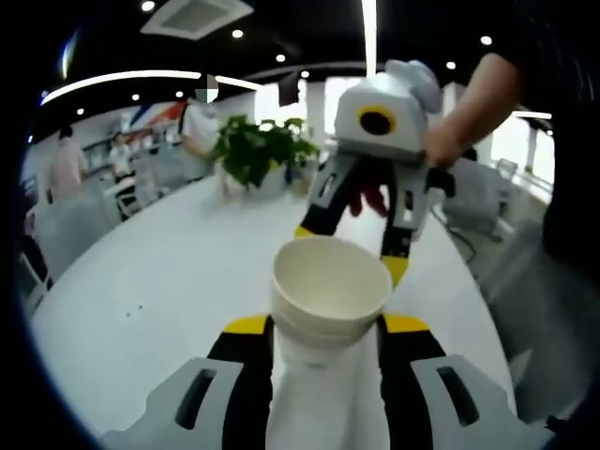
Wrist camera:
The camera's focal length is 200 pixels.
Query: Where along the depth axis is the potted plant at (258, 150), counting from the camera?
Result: Seen from the camera, the potted plant at (258, 150) lies at a depth of 54.9 centimeters.
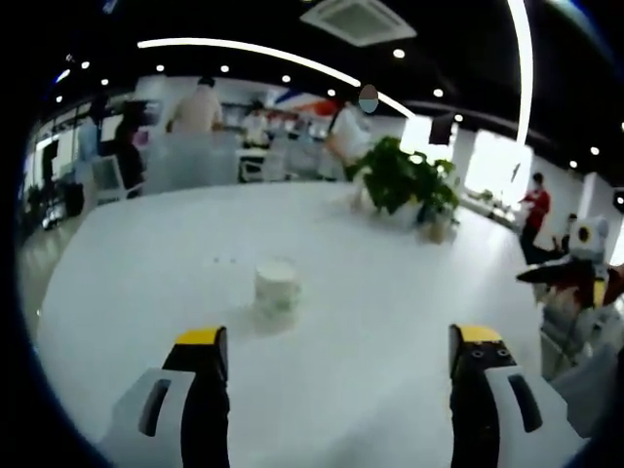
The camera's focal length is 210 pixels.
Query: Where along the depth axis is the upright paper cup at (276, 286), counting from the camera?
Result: Seen from the camera, the upright paper cup at (276, 286) lies at a depth of 21.7 centimeters.
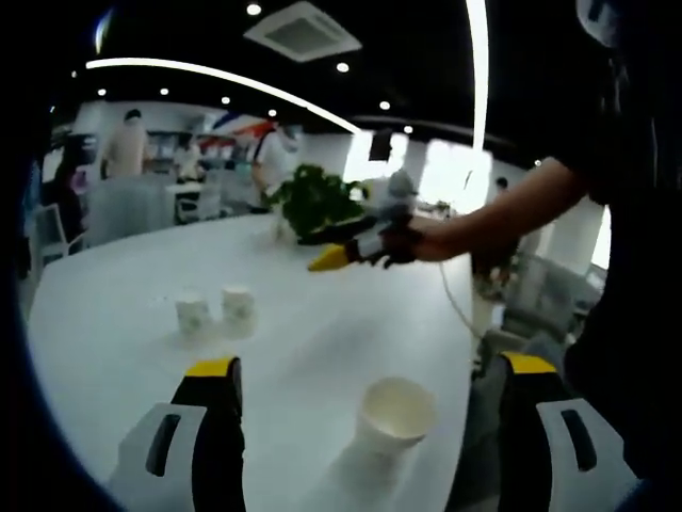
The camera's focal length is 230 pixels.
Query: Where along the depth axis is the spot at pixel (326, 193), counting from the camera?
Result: Seen from the camera, the spot at pixel (326, 193) lies at a depth of 69.3 centimeters.
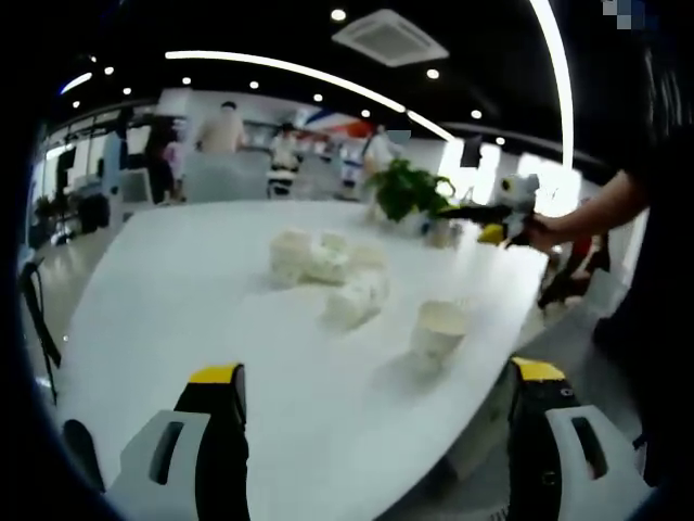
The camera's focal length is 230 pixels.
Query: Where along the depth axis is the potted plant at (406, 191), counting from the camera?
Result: Seen from the camera, the potted plant at (406, 191) lies at a depth of 80.0 centimeters.
